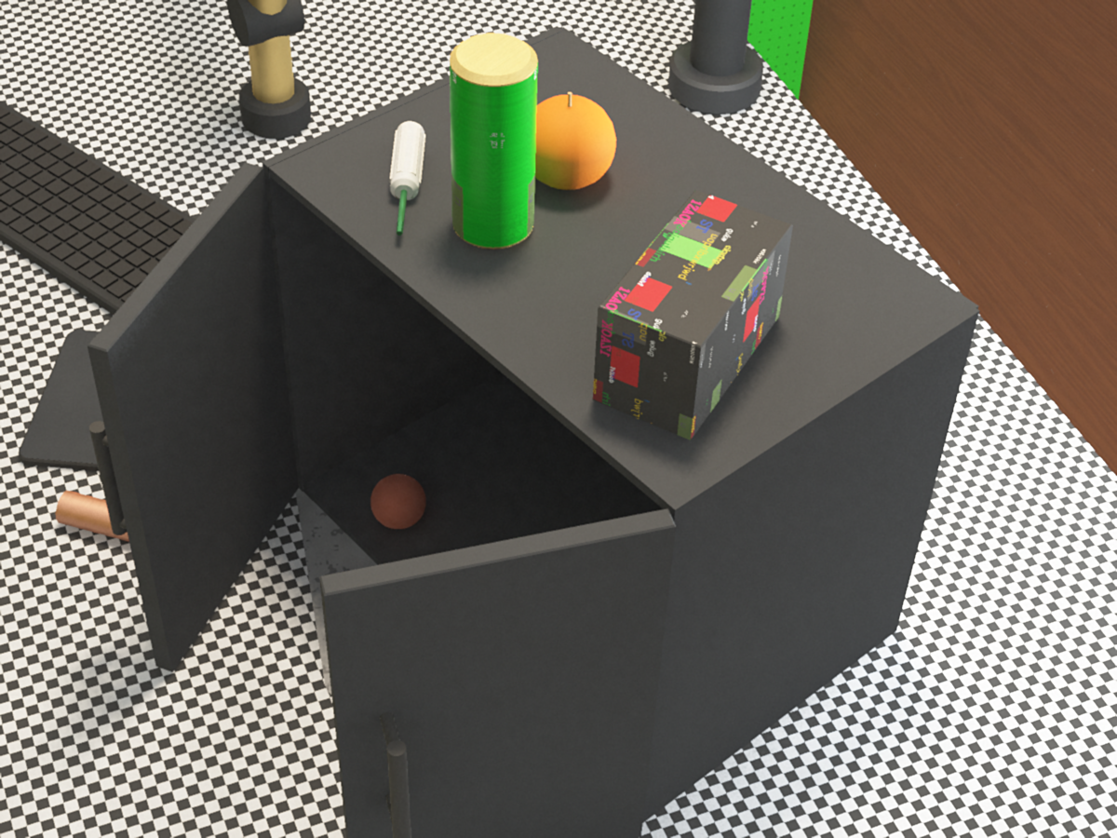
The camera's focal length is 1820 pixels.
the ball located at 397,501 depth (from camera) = 1.39 m
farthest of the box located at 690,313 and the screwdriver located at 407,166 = the screwdriver
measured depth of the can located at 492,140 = 1.11 m
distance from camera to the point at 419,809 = 1.14 m
